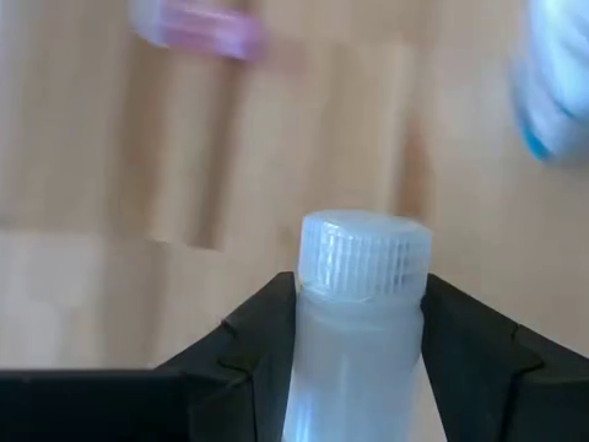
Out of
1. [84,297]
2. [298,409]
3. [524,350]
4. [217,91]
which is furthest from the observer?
[84,297]

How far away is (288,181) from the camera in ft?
0.690

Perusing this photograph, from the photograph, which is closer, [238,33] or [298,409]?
[298,409]

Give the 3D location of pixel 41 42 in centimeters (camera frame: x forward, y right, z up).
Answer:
(29.0, -17.6, 12.4)

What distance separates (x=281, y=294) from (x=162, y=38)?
0.721 ft

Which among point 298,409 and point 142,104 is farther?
point 142,104

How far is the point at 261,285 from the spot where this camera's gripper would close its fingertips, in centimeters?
10.9

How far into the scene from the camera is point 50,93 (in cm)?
28.1

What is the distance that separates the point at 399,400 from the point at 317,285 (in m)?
0.033

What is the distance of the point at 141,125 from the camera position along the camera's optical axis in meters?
0.250

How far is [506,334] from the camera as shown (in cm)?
6.8

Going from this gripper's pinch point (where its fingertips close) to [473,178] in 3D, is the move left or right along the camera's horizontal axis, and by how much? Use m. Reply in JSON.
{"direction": "right", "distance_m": 0.063}

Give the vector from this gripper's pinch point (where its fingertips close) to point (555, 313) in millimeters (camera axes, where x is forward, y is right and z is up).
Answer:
(50, 92, -19)

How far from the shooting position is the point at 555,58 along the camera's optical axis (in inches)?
4.34

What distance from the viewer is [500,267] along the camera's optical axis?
6.63 inches

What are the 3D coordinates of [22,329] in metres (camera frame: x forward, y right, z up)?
(0.269, -0.175, -0.070)

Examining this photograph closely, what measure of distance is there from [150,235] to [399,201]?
145mm

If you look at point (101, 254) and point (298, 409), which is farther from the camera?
point (101, 254)

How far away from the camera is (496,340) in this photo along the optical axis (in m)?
0.066

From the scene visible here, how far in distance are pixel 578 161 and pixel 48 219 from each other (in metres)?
0.303

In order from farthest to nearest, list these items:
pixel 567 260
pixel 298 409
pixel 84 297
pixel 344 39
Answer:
pixel 84 297 → pixel 344 39 → pixel 567 260 → pixel 298 409

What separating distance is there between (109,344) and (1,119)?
0.182 meters

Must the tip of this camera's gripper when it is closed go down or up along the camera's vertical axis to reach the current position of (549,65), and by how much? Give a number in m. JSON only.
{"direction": "up", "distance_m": 0.068}

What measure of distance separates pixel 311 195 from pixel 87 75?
7.03 inches

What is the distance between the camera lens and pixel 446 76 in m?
0.185

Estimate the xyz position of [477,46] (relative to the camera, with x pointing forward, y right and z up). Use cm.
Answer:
(18.1, 8.7, 8.3)

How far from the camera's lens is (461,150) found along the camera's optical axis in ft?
0.587
